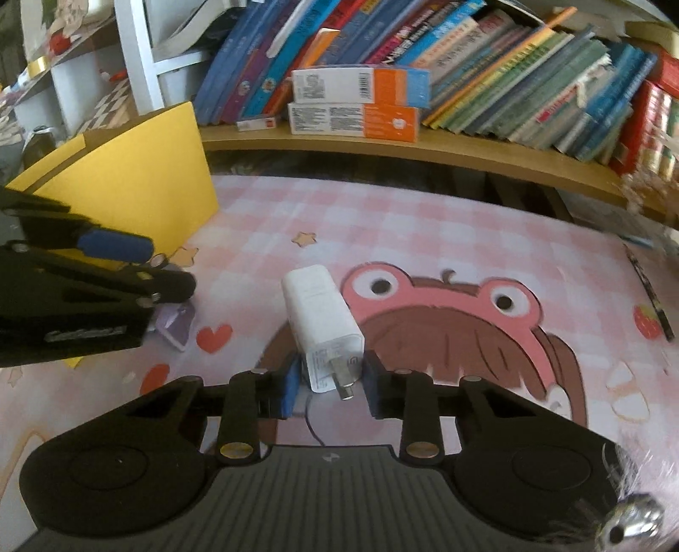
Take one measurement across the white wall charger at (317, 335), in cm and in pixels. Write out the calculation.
Actual span ≈ 2.5 cm
Opposite edges: (296, 342), (356, 323)
Apparent span = √((356 - 296)² + (342 - 323)²) = 63 px
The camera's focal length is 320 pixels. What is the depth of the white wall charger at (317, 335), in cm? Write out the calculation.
Distance from the camera = focal length · actual span / apparent span = 320 · 2.5 / 63 = 12.7 cm
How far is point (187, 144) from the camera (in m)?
0.244
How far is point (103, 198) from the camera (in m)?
0.180
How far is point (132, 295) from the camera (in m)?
0.108
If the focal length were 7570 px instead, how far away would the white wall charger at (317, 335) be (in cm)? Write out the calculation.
Distance from the camera = focal length · actual span / apparent span = 7570 · 2.5 / 63 = 300.4 cm
